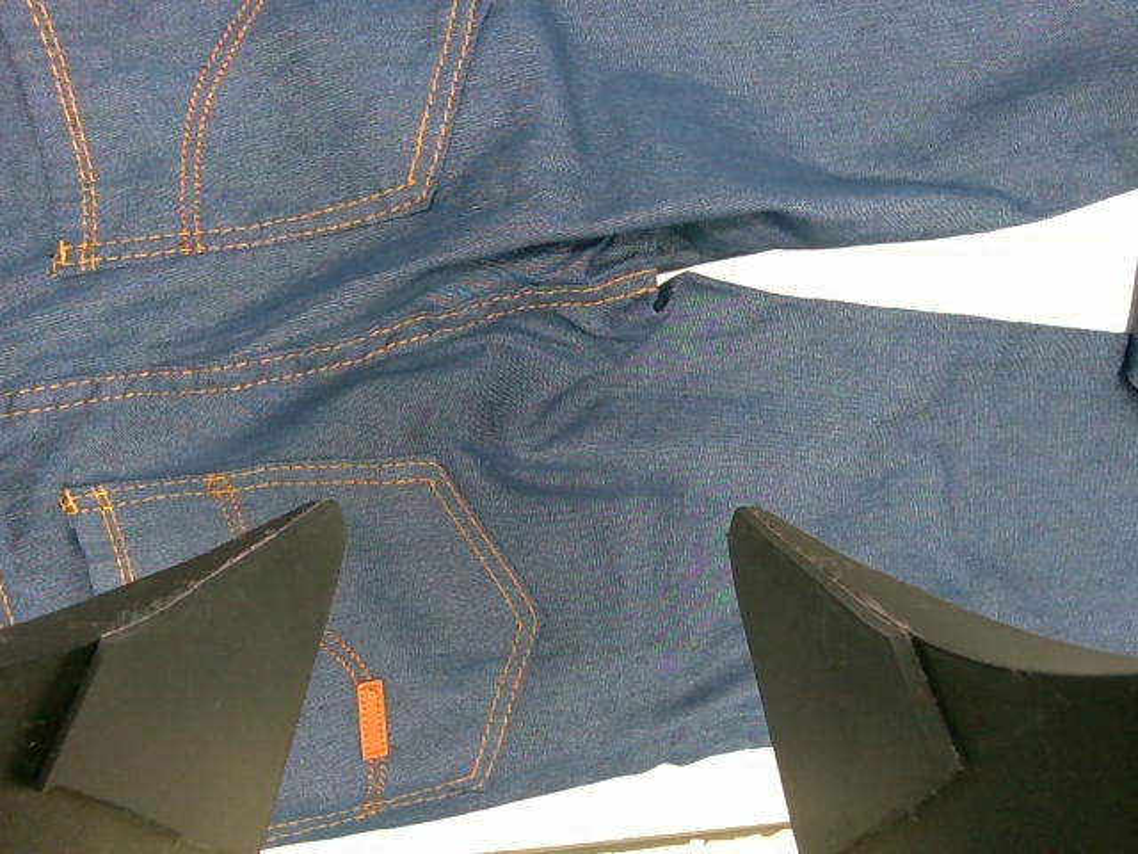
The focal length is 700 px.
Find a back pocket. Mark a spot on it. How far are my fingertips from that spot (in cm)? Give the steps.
Where the fingertips would meet: at (536, 517), depth ≈ 14.9 cm
Back pocket: at (216, 125), depth ≈ 24.7 cm
Forward = object depth - fingertip depth = 24.7 - 14.9 = 9.8 cm
Right of the fingertips ≈ -11.9 cm
Down from the fingertips ≈ -12.9 cm
Straight-line distance = √(forward² + right² + down²) = √(9.8² + (-11.9)² + (-12.9)²) = 20.1 cm
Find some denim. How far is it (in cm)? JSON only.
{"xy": [338, 249], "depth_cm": 26.0}
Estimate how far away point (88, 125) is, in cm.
23.9
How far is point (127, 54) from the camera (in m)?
0.238
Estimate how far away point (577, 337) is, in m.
0.282
